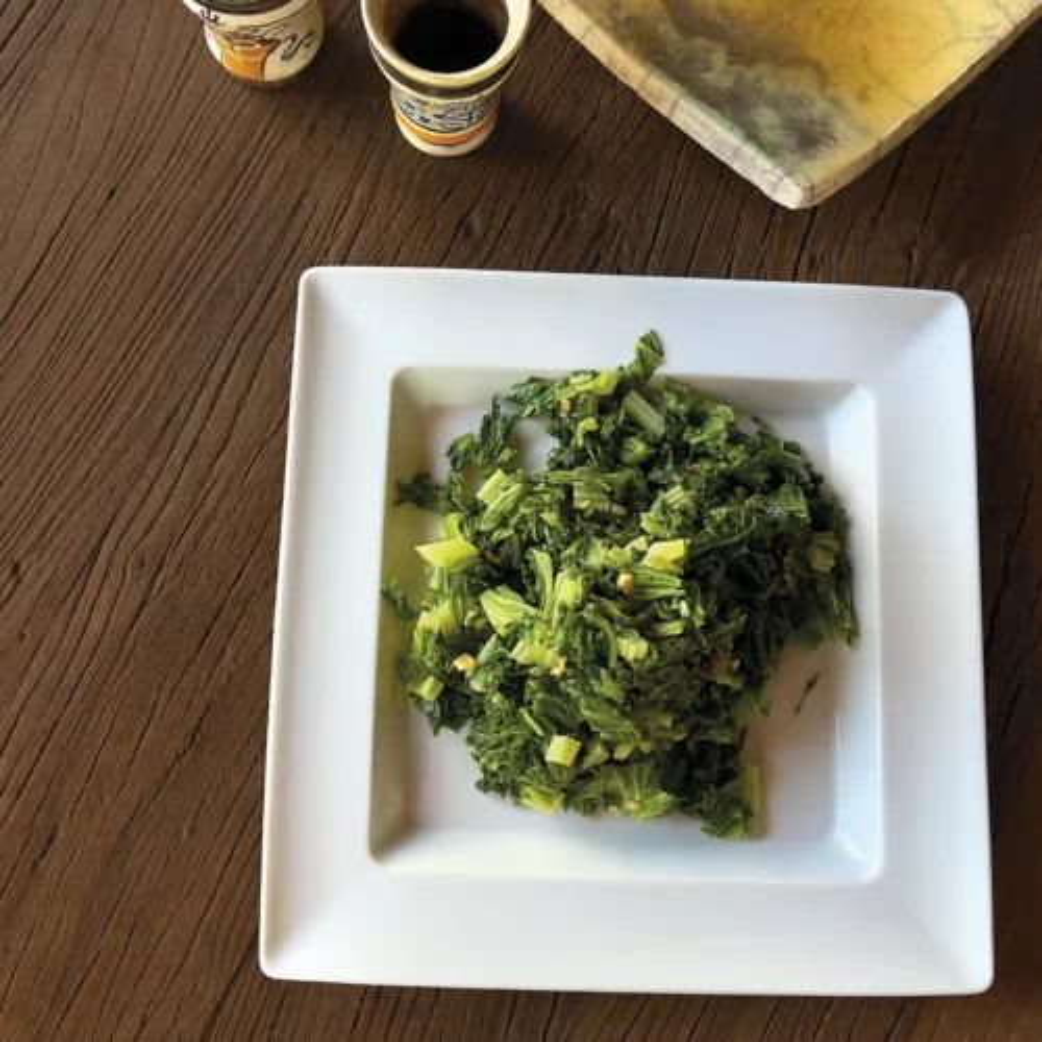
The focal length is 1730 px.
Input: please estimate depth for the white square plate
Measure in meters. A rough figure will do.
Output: Its depth is about 0.59 metres.
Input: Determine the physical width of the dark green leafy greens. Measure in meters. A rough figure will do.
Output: Maybe 0.16 metres.
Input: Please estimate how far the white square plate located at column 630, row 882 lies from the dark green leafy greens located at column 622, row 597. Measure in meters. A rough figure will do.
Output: 0.10 metres or so.
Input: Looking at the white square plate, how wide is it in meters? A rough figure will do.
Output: Around 0.26 metres, I'd say.
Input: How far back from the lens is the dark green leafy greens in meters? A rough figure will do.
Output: It's about 0.58 metres away.
